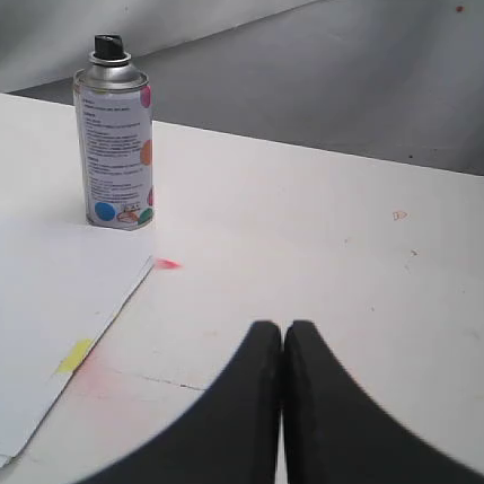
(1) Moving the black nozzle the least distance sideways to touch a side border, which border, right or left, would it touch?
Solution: left
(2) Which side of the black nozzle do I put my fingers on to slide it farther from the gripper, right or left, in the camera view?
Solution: right
